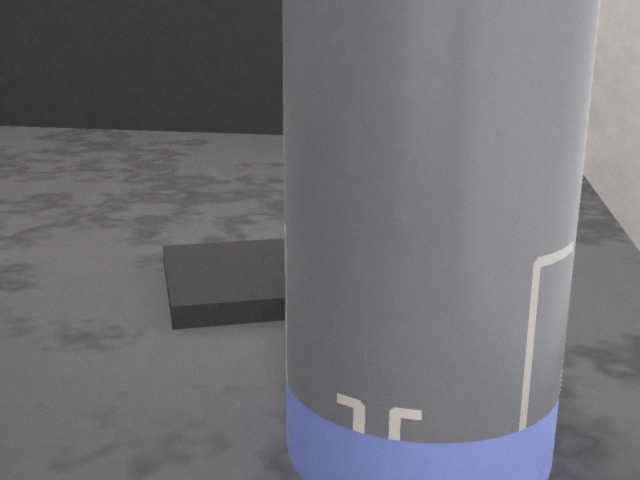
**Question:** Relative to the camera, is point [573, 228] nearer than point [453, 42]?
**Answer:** No.

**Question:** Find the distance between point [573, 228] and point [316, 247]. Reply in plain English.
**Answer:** Somewhere around 42 millimetres.

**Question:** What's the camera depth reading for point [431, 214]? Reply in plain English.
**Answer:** Around 113 millimetres.

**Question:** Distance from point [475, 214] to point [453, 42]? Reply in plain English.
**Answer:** ~25 millimetres

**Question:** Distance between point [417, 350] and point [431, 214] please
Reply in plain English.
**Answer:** They're about 22 millimetres apart.

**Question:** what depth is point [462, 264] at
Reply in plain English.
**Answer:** Roughly 115 millimetres from the viewpoint.

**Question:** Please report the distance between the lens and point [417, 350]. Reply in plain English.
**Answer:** Roughly 119 millimetres from the viewpoint.

